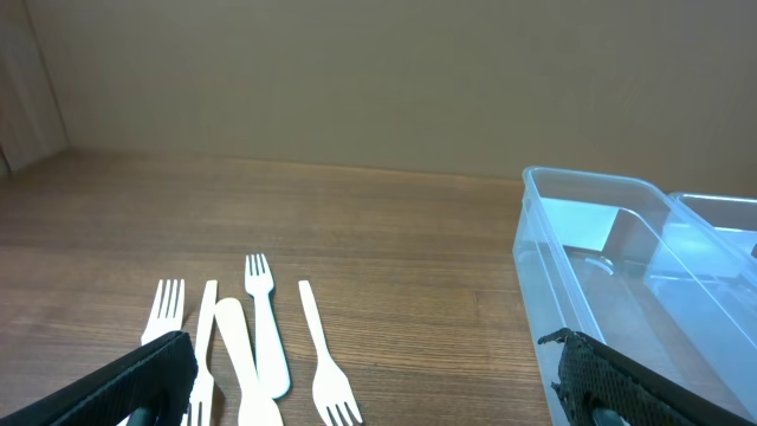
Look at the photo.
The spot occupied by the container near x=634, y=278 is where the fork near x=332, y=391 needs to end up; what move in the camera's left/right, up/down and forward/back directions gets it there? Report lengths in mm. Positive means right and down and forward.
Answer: +306, -56, +138
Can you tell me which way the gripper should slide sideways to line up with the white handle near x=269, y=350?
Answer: left
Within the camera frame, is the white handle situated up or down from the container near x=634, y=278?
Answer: down
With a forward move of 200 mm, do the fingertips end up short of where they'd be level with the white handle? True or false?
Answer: False.
